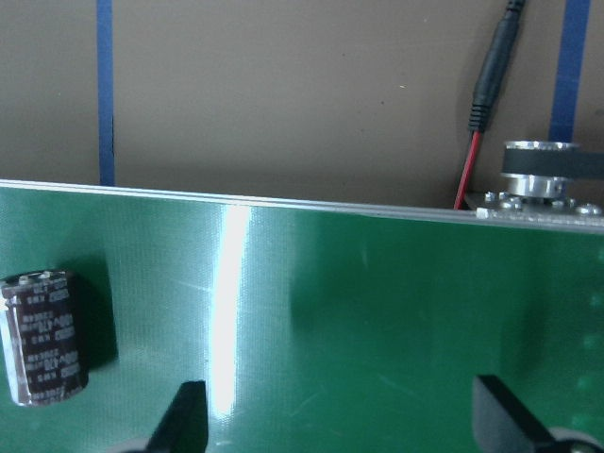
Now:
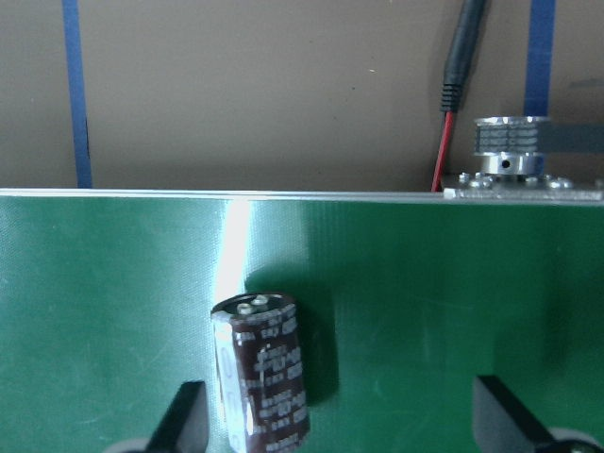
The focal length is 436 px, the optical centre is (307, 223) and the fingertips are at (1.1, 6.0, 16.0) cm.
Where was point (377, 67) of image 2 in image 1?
[407, 83]
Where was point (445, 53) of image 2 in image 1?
[476, 74]
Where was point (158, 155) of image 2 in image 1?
[183, 156]
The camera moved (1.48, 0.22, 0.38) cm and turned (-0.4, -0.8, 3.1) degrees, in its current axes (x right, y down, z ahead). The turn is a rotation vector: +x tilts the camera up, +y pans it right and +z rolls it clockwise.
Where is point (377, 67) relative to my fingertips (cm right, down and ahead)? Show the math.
In image 1: (407, 83)
Lens distortion: small
Corrected for the turn = (407, 83) rotated by (0.4, 0.8, -3.1) degrees = (406, 74)
Disparity in x = 406 - 377 = 29 px
Pixels from centre = 406 - 307 = 99 px
Depth = (focal length × move right - pixels from centre × move ahead) / disparity = (436 × 1.48 - 99 × 0.38) / 29 = (645.28 - 37.62) / 29 = 607.66 / 29 = 21.0 cm
Right of the camera = (x - centre x) × depth / focal length = (377 - 307) × 21.0 / 436 = 3.4 cm
Down from the camera = (y - centre y) × depth / focal length = (67 - 223) × 21.0 / 436 = -7.5 cm
Offset = (right, down, depth) - fingertips = (3.4, -7.5, 21.0) - (1.1, 6.0, 16.0) = (2.3, -13.5, 5.0) cm
Between the fingers? no
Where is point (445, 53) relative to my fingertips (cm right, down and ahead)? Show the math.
In image 1: (476, 74)
Lens distortion: small
Corrected for the turn = (476, 74) rotated by (0.4, 0.8, -3.1) degrees = (475, 61)
Disparity in x = 475 - 445 = 30 px
Pixels from centre = 475 - 307 = 168 px
Depth = (focal length × move right - pixels from centre × move ahead) / disparity = (436 × 1.48 - 168 × 0.38) / 30 = (645.28 - 63.84) / 30 = 581.44 / 30 = 19.4 cm
Right of the camera = (x - centre x) × depth / focal length = (445 - 307) × 19.4 / 436 = 6.1 cm
Down from the camera = (y - centre y) × depth / focal length = (53 - 223) × 19.4 / 436 = -7.6 cm
Offset = (right, down, depth) - fingertips = (6.1, -7.6, 19.4) - (1.1, 6.0, 16.0) = (5.0, -13.6, 3.4) cm
Between the fingers? no
